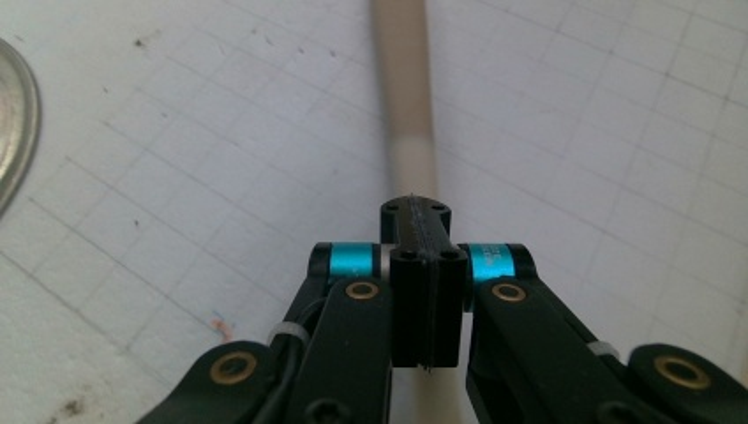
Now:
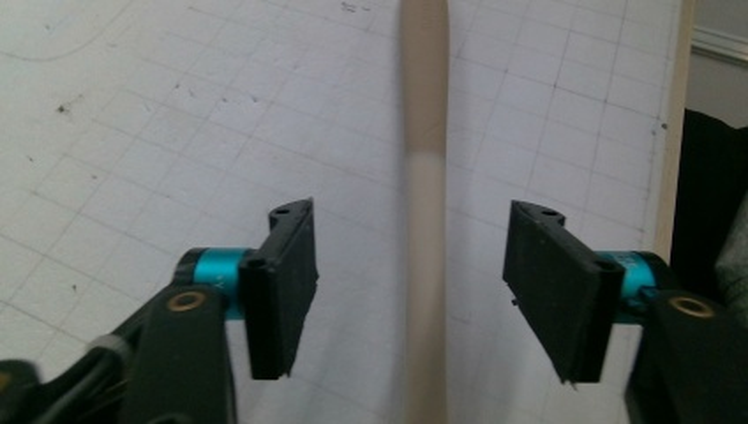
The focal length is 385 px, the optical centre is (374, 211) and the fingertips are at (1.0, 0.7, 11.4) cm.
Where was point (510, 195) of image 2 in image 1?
[602, 189]
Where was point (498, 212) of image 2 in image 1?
[586, 206]
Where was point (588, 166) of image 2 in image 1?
[696, 169]
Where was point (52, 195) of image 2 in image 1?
[122, 128]
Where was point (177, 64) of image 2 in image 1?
[256, 9]
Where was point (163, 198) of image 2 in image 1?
[230, 145]
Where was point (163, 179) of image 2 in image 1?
[232, 125]
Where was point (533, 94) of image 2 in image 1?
[640, 81]
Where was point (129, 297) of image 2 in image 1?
[188, 241]
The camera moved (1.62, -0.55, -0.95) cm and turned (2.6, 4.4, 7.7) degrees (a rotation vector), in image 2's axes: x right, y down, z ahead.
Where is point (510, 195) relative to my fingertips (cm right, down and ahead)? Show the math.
In image 1: (602, 189)
Lens distortion: small
Corrected for the turn = (602, 189) rotated by (-2.6, -4.4, -7.7) degrees = (560, 180)
Parallax in x = 560 − 510 = 50 px
Pixels from centre = 560 − 374 = 186 px
Depth = (focal length × move right − pixels from centre × move ahead) / parallax = (385 × 1.62 − 186 × (-0.95)) / 50 = (623.7 − (-176.7)) / 50 = 800.4 / 50 = 16.0 cm
Right of the camera = (x − centre x) × depth / focal length = (510 − 374) × 16.0 / 385 = 5.7 cm
Down from the camera = (y − centre y) × depth / focal length = (195 − 211) × 16.0 / 385 = -0.7 cm
From the fingertips = (right, down, depth) − fingertips = (5.7, -0.7, 16.0) − (1.0, 0.7, 11.4) = (4.7, -1.4, 4.6) cm
Would the fingertips close on that exact spot? no
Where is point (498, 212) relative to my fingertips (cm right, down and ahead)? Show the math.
In image 1: (586, 206)
Lens distortion: small
Corrected for the turn = (586, 206) rotated by (-2.6, -4.4, -7.7) degrees = (548, 198)
Parallax in x = 548 − 498 = 50 px
Pixels from centre = 548 − 374 = 174 px
Depth = (focal length × move right − pixels from centre × move ahead) / parallax = (385 × 1.62 − 174 × (-0.95)) / 50 = (623.7 − (-165.3)) / 50 = 789 / 50 = 15.8 cm
Right of the camera = (x − centre x) × depth / focal length = (498 − 374) × 15.8 / 385 = 5.1 cm
Down from the camera = (y − centre y) × depth / focal length = (212 − 211) × 15.8 / 385 = 0.0 cm
From the fingertips = (right, down, depth) − fingertips = (5.1, 0.0, 15.8) − (1.0, 0.7, 11.4) = (4.1, -0.7, 4.4) cm
Would the fingertips close on that exact spot? no
